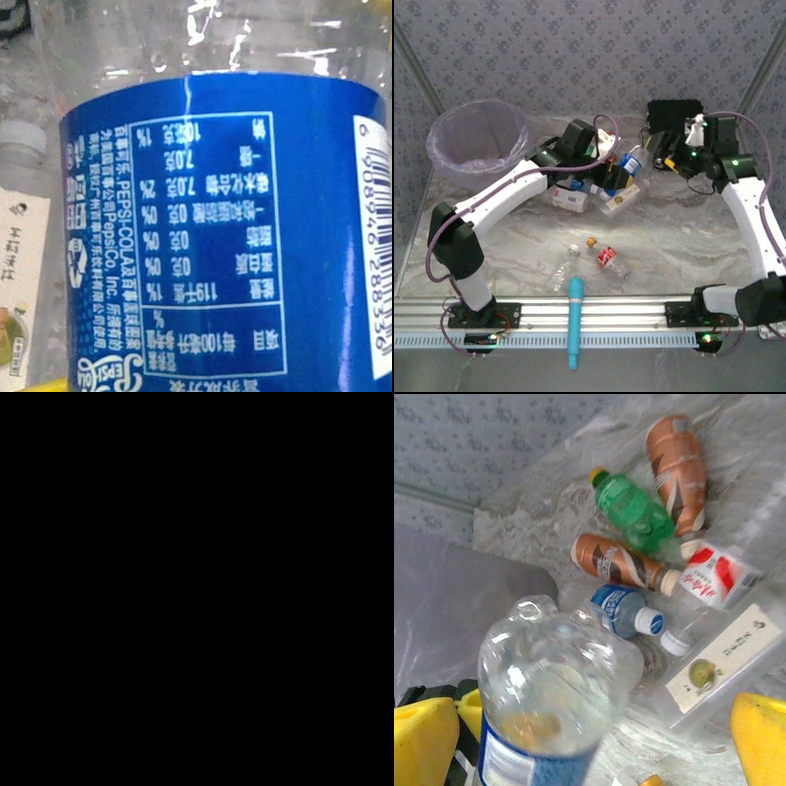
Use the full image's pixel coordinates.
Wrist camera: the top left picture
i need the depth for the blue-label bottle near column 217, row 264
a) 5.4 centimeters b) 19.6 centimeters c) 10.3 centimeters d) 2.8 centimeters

a

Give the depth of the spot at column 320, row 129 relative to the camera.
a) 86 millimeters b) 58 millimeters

b

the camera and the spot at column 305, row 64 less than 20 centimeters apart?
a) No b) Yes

b

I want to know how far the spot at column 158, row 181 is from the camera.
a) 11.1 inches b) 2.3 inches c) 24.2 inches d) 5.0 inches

b

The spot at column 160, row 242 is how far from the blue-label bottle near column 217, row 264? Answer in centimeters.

0.8 centimeters.

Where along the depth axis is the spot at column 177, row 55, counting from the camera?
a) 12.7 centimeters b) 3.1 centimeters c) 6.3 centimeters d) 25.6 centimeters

c

